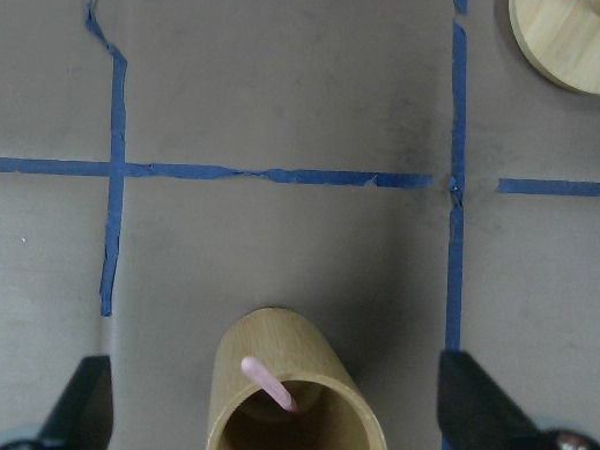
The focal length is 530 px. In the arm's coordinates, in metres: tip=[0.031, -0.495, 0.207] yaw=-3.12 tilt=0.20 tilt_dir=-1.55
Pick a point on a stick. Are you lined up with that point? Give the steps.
Stick: at (266, 381)
Going straight down, the gripper lands at: (252, 289)
Offset right in the picture ≈ 0.002 m
Offset up in the picture ≈ -0.026 m
Picture right, in the arm's axes = (cos(yaw), sin(yaw)) = (cos(-3.12), sin(-3.12)) = (-1.000, -0.022)
Picture up, in the arm's axes = (-sin(yaw), cos(yaw)) = (0.022, -1.000)
Move = offset right × picture right + offset up × picture up = 0.002 × (-1.000, -0.022) + (-0.026) × (0.022, -1.000) = (-0.003, 0.026) m
Goal = tip + move = (0.031, -0.495) + (-0.003, 0.026) = (0.028, -0.469) m
Distance to move = √((-0.003)² + 0.026²) = 0.026 m
Lined up (within 0.02 m)? 0.026 ≥ 0.02, so no
